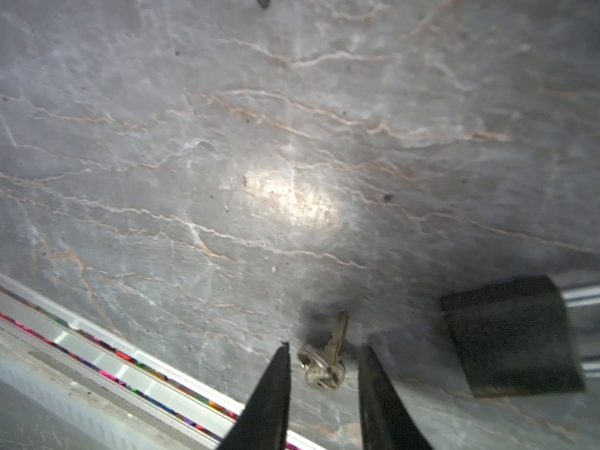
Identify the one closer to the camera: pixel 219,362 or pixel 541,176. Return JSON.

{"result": "pixel 541,176"}

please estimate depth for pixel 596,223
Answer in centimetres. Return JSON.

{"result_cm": 5.6}

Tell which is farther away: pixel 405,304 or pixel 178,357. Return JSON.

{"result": "pixel 178,357"}

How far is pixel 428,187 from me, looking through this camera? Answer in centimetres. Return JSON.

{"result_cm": 6.8}

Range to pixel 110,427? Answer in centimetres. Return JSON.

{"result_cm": 21.0}

